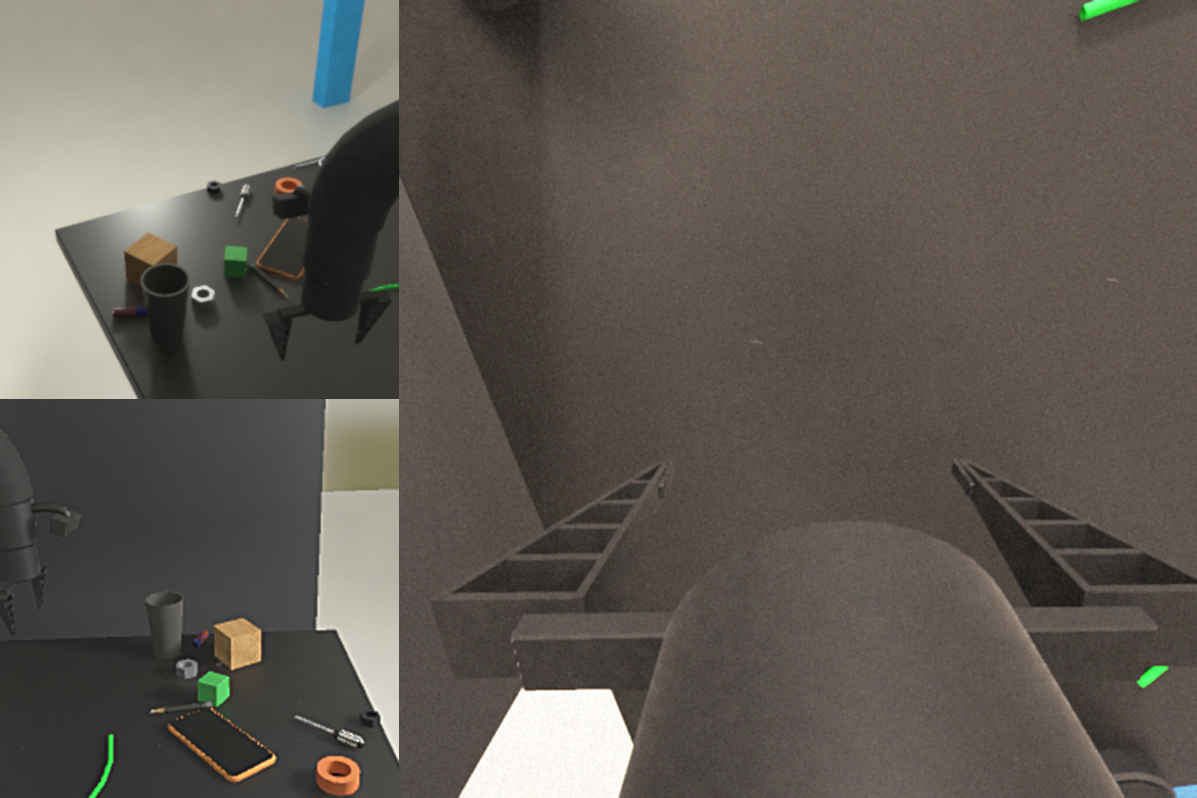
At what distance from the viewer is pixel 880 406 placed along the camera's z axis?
0.282 m

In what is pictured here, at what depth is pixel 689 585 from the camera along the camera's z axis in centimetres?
32.2

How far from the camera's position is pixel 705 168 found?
239 mm

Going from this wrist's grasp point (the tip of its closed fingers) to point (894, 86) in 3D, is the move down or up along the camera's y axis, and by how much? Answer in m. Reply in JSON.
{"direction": "up", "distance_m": 0.168}

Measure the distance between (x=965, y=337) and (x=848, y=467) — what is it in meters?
0.100

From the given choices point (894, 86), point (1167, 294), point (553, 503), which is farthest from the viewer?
point (553, 503)

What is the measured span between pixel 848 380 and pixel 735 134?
0.448 feet

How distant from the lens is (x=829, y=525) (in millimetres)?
75

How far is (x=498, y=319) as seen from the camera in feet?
0.862

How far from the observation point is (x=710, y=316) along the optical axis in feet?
0.864

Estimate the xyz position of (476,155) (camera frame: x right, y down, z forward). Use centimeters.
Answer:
(-15.4, -11.7, 23.6)

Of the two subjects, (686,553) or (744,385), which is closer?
(744,385)

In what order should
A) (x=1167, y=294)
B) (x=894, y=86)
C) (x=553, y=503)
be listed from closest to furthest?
(x=894, y=86)
(x=1167, y=294)
(x=553, y=503)

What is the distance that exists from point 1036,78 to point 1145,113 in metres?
0.056

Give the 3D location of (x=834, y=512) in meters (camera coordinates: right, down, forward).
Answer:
(0.023, 0.070, 0.305)

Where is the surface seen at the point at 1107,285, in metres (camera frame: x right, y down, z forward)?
(0.164, -0.060, 0.260)

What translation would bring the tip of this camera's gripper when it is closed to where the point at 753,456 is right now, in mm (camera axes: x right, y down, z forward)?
(-32, 12, 130)

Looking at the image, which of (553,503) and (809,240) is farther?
(553,503)

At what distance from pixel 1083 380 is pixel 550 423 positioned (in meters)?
0.305

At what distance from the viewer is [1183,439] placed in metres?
0.291

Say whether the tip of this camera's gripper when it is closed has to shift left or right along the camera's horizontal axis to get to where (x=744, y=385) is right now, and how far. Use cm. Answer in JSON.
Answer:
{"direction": "left", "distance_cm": 3.6}

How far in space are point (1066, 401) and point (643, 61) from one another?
10.99 inches

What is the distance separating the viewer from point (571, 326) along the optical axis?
0.264 meters

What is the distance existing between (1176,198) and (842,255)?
16.9 cm

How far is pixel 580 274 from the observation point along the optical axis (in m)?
0.255

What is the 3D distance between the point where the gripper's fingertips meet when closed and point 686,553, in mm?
187
